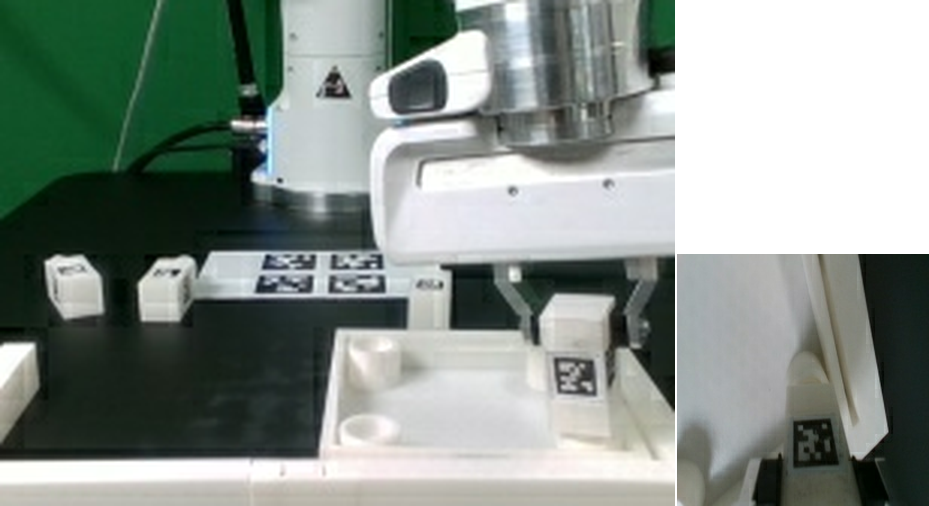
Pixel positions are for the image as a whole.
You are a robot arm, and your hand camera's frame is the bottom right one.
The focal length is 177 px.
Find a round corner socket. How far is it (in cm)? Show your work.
Position in the image: (810, 364)
Endpoints: (789, 369), (821, 367)
Size in the image = √((821 - 789)² + (369 - 367)²) = 32 px
Real size ≈ 2.6 cm
Distance from the camera = focal length · real size / size in the image = 177 · 2.6 / 32 = 14.4 cm
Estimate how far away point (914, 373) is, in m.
0.169
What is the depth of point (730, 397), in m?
0.142
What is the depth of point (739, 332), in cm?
13.4
